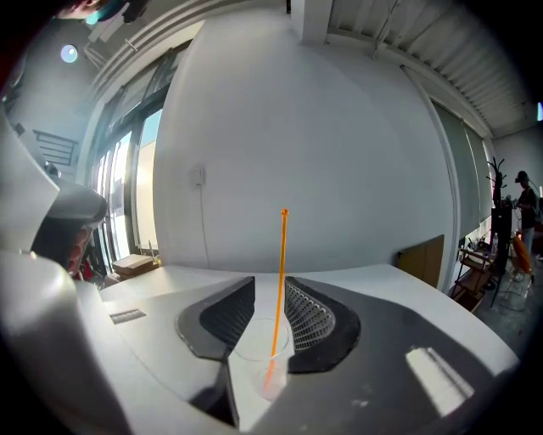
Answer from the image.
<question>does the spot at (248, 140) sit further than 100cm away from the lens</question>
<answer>No</answer>
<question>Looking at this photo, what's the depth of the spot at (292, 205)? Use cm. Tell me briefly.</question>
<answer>Depth: 60.9cm.</answer>
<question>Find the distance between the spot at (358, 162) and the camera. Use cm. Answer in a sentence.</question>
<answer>The depth is 56.6cm.</answer>
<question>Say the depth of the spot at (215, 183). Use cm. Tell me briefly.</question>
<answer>Somewhere near 64.1cm.</answer>
